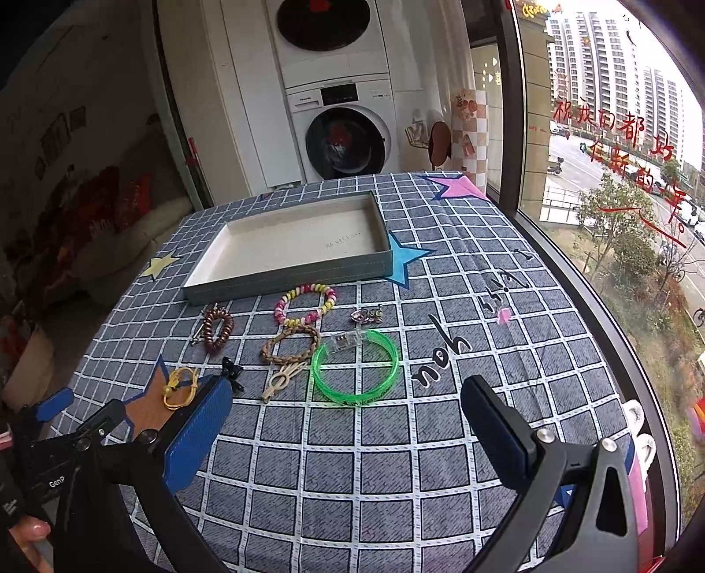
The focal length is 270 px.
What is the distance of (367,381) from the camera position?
9.04 inches

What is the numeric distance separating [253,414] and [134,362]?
222mm

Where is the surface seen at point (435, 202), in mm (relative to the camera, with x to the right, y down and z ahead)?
(170, -185, 465)

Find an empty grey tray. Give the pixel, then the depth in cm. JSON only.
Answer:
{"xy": [287, 276], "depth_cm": 32.3}

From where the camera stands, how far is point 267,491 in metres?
0.167

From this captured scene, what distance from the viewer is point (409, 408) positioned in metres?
0.203

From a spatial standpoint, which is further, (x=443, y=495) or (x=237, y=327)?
(x=237, y=327)

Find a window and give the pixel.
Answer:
(617, 176)

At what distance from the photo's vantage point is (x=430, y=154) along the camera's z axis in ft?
4.027

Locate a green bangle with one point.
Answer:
(357,368)

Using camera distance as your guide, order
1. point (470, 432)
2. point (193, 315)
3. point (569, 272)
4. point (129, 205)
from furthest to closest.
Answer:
point (129, 205), point (569, 272), point (193, 315), point (470, 432)

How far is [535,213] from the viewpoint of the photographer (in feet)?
3.552

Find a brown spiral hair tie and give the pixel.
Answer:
(218, 329)

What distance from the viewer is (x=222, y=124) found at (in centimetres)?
103.1

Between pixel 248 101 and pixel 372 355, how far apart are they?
1652 millimetres

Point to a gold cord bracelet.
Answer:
(181, 388)

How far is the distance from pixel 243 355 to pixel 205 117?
134.5 cm

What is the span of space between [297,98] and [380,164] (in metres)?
0.623

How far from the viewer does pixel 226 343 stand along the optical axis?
290 millimetres

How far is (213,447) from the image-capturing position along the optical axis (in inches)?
7.75

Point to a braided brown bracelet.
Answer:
(291, 344)

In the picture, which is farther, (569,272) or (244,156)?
(244,156)

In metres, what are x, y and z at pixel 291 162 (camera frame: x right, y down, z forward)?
(-0.328, -0.850, 1.495)
